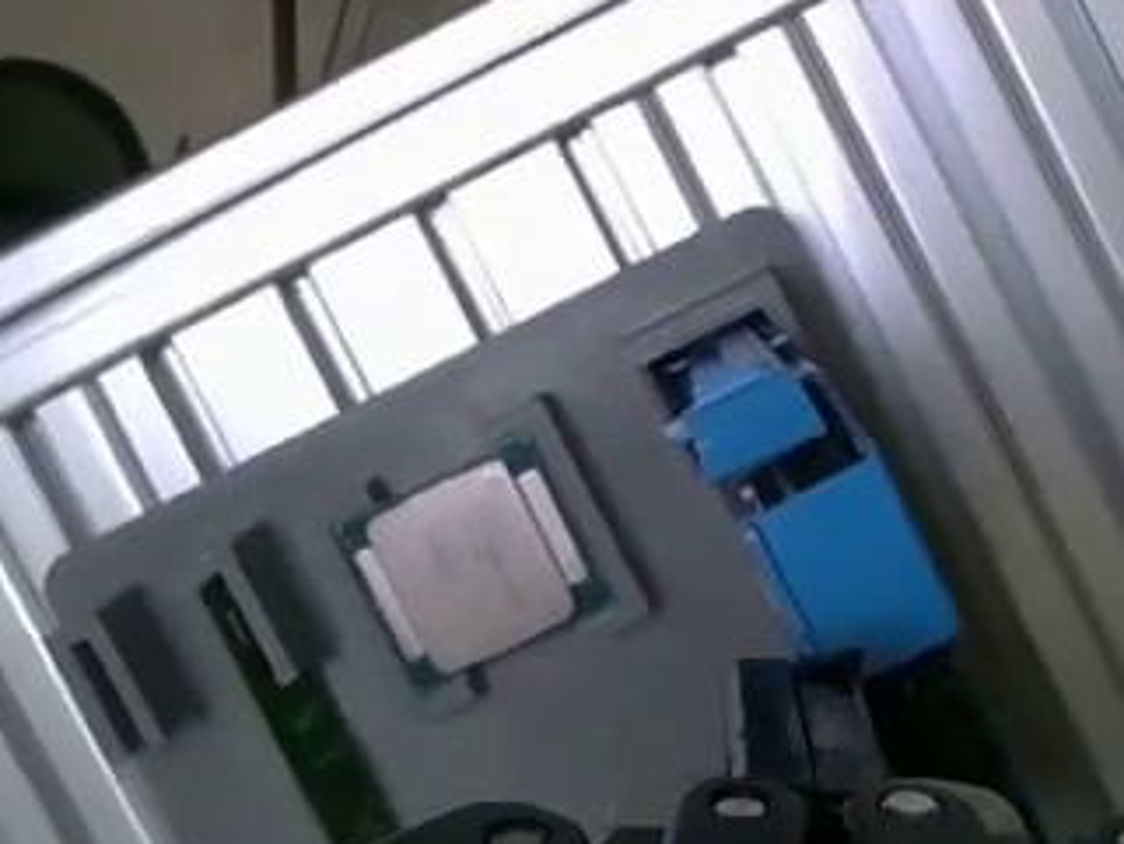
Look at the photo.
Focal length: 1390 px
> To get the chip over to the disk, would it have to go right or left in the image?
Right.
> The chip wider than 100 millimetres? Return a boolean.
False
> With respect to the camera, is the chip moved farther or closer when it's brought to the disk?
Closer.
